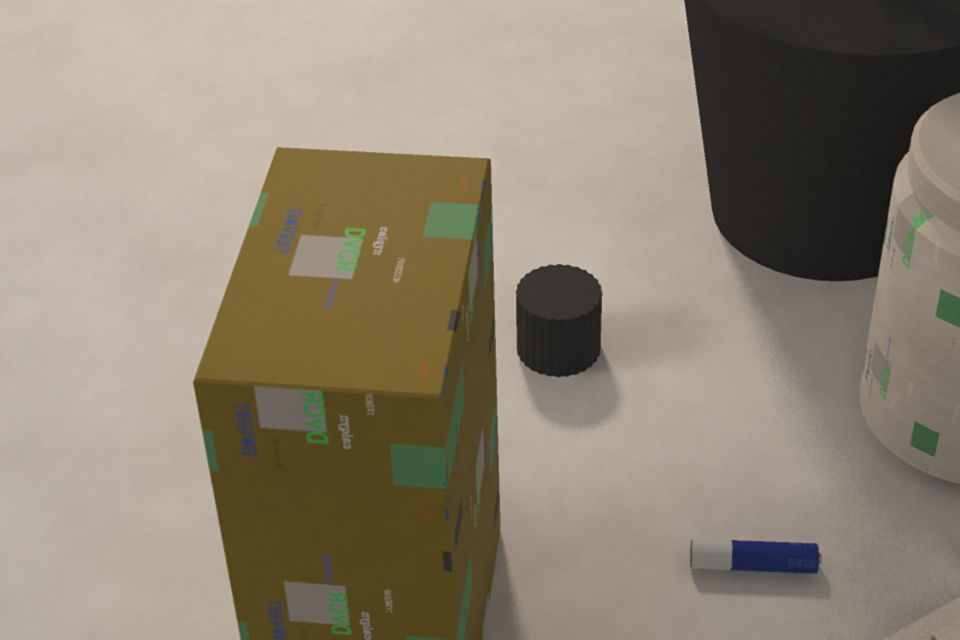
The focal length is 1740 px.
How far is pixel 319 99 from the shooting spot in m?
0.836

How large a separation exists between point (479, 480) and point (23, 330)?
0.849ft

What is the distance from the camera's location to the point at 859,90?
2.108 feet

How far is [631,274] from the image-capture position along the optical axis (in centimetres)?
73.3

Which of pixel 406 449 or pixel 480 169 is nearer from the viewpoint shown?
pixel 406 449

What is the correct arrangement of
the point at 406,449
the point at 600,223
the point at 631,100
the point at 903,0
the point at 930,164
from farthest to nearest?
the point at 631,100 → the point at 600,223 → the point at 903,0 → the point at 930,164 → the point at 406,449

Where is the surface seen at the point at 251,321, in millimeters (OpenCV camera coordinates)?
(-61, 0, 465)

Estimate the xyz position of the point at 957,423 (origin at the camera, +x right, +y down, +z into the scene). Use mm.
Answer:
(168, 36, 613)

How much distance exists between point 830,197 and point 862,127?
0.040 metres

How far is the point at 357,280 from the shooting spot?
1.564ft

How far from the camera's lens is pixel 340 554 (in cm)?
48.8

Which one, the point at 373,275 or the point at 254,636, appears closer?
the point at 373,275

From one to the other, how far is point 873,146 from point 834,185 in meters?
0.025

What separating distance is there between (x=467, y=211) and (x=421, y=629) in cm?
12.2

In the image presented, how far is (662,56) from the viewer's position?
857 mm

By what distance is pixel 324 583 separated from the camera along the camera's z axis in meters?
0.497

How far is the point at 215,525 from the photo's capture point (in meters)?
0.633
